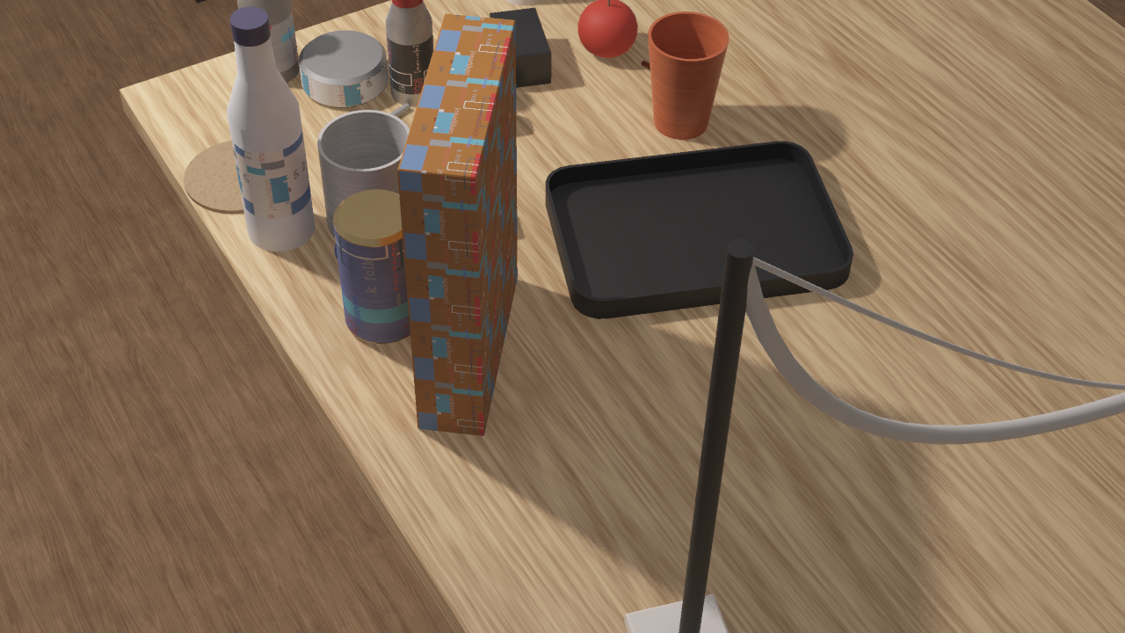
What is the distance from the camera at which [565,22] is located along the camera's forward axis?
5.471 feet

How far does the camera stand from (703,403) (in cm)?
131.9

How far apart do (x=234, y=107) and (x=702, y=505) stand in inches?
22.10

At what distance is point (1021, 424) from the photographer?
1.050 metres

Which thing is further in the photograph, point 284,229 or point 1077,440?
point 284,229

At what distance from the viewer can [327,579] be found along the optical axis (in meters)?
2.248

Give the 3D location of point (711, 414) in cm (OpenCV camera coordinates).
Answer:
(8.7, 5.7, 94.7)

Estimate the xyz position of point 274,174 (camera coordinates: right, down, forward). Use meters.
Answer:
(-0.243, -0.120, 1.366)

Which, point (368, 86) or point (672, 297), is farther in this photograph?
point (368, 86)

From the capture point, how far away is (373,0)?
317.0cm

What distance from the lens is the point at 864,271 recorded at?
1.427 meters

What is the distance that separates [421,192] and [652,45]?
442 mm

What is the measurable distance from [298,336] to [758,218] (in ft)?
1.399

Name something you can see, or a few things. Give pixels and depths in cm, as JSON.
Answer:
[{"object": "can", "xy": [344, 69], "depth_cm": 155.4}, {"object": "cup", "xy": [685, 78], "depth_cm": 147.9}]

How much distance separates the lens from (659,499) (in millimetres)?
1252

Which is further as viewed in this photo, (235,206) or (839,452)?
(235,206)

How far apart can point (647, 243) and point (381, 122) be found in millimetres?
258

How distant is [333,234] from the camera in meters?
1.443
